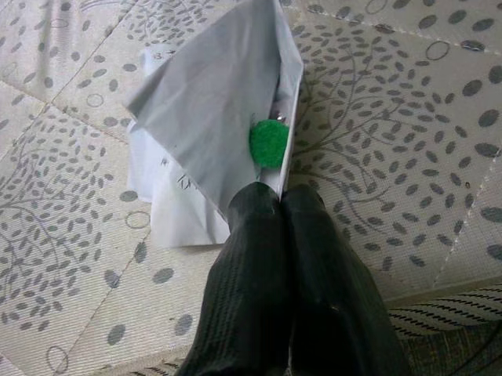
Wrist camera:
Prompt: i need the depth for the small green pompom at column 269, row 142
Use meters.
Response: 0.127 m

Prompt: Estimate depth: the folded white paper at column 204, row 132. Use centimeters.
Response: 11.3 cm

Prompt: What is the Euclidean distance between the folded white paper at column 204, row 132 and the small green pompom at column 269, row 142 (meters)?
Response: 0.028 m

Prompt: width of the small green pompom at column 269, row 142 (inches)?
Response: 0.6 in

